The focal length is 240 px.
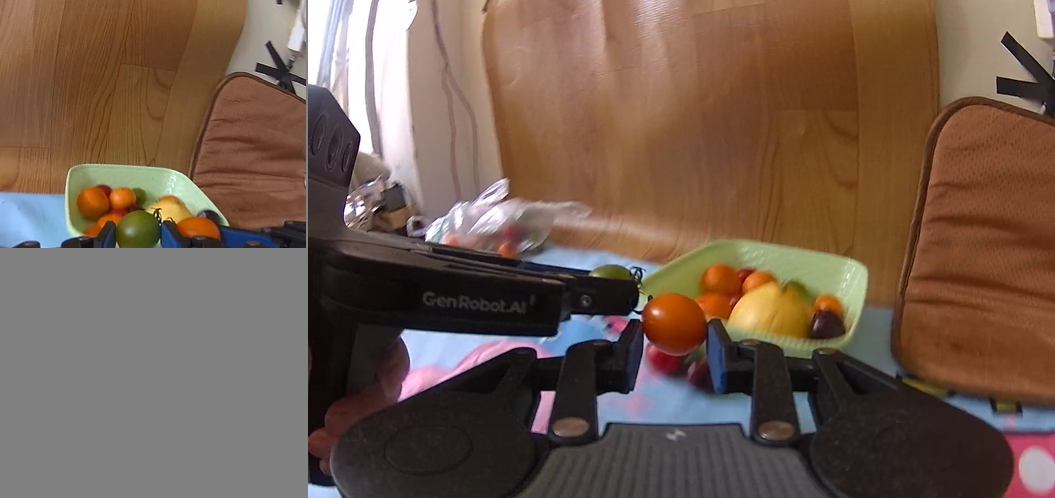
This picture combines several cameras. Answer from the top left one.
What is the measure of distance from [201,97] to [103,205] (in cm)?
23.6

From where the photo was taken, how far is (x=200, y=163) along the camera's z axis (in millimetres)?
420

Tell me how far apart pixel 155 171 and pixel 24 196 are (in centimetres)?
19.5

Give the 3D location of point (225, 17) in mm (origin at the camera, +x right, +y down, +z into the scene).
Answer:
(108, -166, 335)

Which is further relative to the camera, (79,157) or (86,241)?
(79,157)

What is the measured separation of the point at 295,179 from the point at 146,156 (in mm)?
386

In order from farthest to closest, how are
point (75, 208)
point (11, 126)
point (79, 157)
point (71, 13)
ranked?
point (79, 157) > point (11, 126) > point (71, 13) > point (75, 208)

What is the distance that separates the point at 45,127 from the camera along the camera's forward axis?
33.5 centimetres

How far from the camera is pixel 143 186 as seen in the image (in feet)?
1.13

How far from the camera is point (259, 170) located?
468mm

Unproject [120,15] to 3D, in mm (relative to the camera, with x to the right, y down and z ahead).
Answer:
(-40, -146, 299)

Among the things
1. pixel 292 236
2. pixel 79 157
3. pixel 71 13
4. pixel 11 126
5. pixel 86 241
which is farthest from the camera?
pixel 79 157

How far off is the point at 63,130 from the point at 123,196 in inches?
5.51

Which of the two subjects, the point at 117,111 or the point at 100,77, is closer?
the point at 100,77

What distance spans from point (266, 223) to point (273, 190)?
6.16 inches

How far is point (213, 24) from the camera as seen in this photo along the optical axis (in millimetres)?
335

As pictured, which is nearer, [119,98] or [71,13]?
[71,13]

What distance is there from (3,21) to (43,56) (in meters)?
0.08

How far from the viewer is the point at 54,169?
34.8 centimetres

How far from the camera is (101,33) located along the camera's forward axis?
302 millimetres

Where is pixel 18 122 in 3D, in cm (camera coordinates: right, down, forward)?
(-19.4, -0.9, 31.7)

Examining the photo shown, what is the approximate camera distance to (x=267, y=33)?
40.1 centimetres

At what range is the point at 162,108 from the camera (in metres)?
0.39
